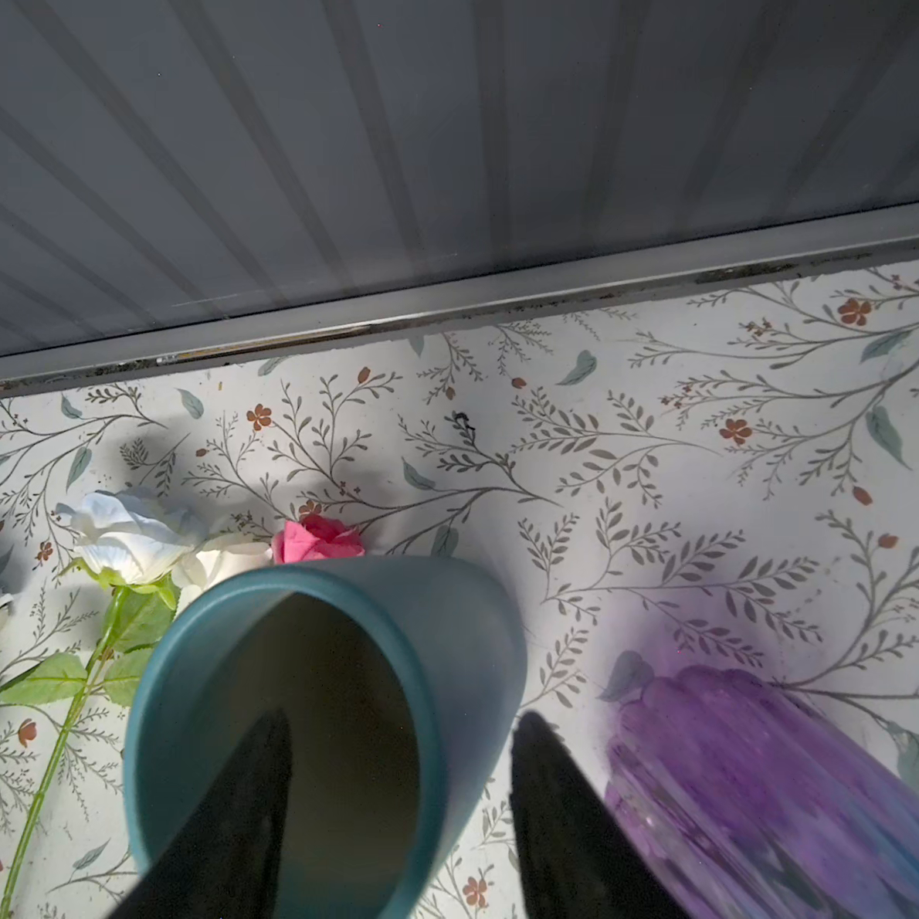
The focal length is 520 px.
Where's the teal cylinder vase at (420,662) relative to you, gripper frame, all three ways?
Move the gripper 0.2 inches to the right, 0.2 inches up and 0.4 inches forward.
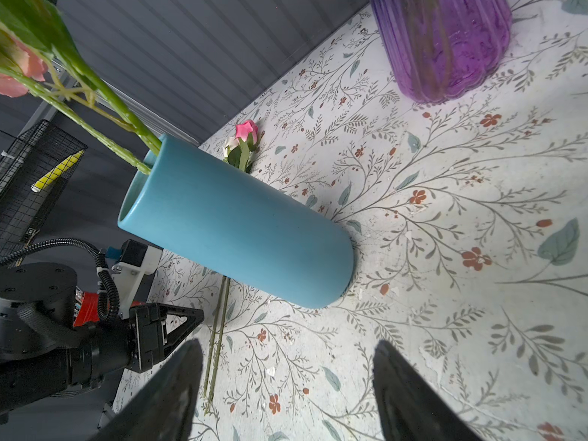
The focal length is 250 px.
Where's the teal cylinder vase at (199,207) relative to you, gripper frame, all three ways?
Move the gripper 2.2 inches to the left, 0.5 inches up and 3.6 inches forward.
